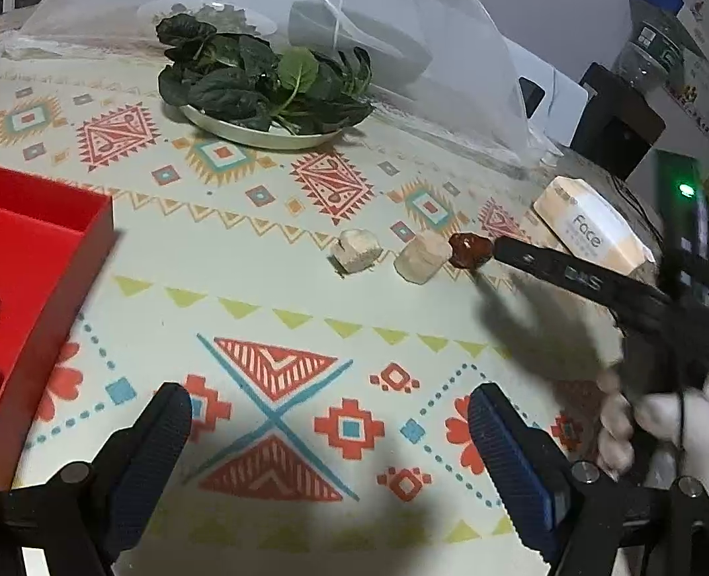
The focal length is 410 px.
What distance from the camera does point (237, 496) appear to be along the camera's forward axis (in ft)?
0.503

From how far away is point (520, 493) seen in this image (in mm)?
77

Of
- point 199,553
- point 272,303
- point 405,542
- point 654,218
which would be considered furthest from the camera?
point 654,218

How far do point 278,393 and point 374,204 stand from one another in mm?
186

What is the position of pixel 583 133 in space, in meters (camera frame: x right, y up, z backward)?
(0.920, 0.601, -1.349)

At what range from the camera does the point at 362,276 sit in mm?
267

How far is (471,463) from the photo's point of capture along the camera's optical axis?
0.681ft

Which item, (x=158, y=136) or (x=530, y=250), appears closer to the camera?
(x=530, y=250)

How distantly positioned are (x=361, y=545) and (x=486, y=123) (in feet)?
1.487

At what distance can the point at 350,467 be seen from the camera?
182 millimetres

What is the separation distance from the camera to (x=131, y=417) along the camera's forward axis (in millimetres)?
155

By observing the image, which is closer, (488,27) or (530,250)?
(530,250)

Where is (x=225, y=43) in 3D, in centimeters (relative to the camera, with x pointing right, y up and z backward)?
(-10.8, 20.8, -28.8)

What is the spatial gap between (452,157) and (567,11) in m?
1.351

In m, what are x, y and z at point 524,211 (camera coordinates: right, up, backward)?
(0.196, 0.086, -0.432)

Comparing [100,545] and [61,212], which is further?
[61,212]

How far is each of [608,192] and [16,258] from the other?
0.879 m

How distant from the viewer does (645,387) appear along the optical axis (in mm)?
175

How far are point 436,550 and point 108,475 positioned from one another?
16.4 cm

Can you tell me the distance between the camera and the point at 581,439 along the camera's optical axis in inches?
9.82

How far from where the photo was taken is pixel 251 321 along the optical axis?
0.213 m

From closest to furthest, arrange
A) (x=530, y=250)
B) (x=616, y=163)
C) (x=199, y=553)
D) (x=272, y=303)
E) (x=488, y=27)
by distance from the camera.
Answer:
(x=199, y=553) < (x=272, y=303) < (x=530, y=250) < (x=488, y=27) < (x=616, y=163)

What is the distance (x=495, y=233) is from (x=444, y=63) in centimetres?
22.7
